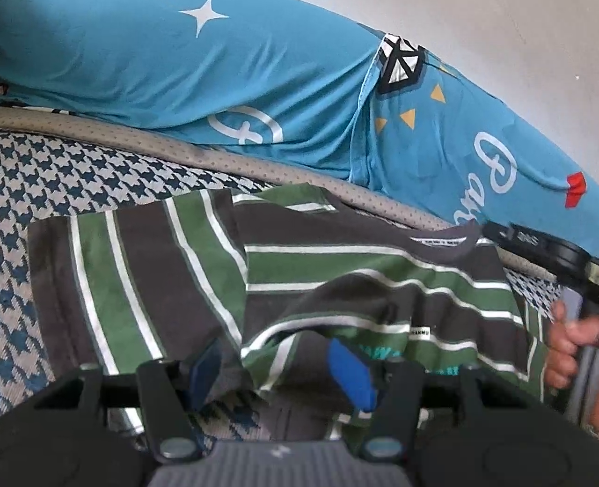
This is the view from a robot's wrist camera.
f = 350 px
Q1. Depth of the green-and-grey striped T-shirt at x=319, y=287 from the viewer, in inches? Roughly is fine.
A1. approximately 9 in

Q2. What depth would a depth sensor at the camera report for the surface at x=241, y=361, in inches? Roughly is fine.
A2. approximately 7 in

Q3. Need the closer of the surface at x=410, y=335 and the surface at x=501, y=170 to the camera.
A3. the surface at x=410, y=335

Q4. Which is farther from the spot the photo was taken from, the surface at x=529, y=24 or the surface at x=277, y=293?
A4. the surface at x=529, y=24

